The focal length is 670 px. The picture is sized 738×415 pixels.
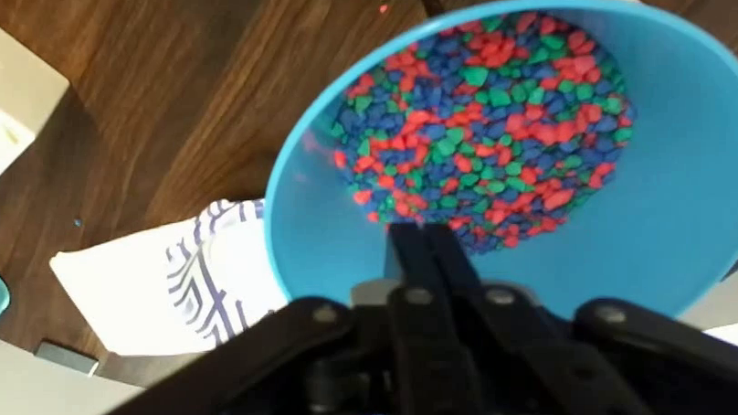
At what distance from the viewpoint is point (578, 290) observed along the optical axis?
1.045 ft

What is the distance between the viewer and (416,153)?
28.8 cm

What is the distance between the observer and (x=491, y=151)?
0.917ft

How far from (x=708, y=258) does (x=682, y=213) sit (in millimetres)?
19

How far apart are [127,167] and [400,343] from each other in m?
0.374

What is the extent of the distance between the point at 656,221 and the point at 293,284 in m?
0.151

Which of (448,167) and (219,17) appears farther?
(219,17)

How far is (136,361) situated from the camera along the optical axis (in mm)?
570

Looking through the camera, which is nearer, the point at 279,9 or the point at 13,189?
the point at 279,9

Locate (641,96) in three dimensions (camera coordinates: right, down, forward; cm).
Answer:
(10.4, -4.3, 27.1)

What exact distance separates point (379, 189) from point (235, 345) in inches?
7.86

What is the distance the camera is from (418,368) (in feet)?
0.325

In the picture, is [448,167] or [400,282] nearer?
[400,282]

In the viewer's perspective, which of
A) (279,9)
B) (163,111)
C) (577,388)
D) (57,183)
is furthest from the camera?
(57,183)

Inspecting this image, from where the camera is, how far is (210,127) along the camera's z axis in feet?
1.378

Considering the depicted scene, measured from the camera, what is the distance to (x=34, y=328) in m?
0.541

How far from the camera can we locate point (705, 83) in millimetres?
231

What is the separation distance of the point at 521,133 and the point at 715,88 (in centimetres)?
7.0

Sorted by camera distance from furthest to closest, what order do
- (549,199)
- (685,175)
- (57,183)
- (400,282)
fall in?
(57,183)
(549,199)
(685,175)
(400,282)

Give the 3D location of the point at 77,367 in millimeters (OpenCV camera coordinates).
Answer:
(-259, 143, 574)

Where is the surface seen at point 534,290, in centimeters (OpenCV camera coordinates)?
(7.8, 3.9, 32.9)

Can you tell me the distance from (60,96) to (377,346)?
331mm

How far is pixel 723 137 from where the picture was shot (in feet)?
0.801
